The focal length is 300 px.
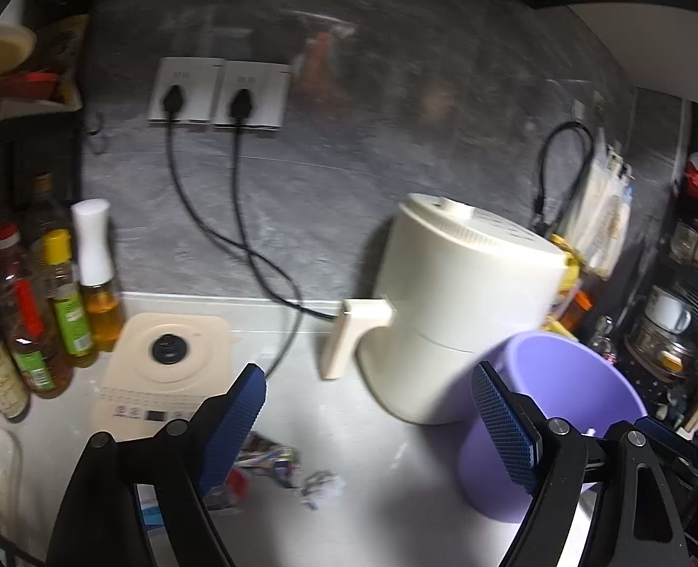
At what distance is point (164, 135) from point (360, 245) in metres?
0.334

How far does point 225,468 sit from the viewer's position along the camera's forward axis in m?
0.074

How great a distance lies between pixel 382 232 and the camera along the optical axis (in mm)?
468

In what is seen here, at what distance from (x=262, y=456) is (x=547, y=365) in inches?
13.31

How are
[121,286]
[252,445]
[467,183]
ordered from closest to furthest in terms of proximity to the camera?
1. [252,445]
2. [121,286]
3. [467,183]

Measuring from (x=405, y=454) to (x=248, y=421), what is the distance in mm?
292

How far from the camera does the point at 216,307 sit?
0.435m

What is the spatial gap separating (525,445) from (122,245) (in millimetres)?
492

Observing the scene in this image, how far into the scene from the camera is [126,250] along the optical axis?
1.182 ft

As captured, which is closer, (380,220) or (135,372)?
(135,372)

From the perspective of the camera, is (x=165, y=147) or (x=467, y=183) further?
(x=467, y=183)

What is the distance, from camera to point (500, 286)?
10.41 inches

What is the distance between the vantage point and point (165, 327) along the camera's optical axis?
38.1 centimetres

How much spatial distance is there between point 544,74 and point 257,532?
2.615 ft

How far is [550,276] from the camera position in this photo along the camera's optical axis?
0.279m

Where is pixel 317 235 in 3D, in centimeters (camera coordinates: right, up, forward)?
(-4.7, 7.1, 44.1)

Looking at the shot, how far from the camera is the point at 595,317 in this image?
0.581 m

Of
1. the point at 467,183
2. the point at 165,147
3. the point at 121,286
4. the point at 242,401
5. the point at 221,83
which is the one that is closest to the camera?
the point at 242,401

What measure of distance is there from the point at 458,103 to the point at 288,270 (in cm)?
37.2

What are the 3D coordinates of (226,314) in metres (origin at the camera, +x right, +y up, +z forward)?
(-0.190, -0.048, 0.443)

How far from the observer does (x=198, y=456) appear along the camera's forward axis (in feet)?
0.209

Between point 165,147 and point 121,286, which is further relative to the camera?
point 121,286

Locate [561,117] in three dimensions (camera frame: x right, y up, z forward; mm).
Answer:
(424, 342, 435)
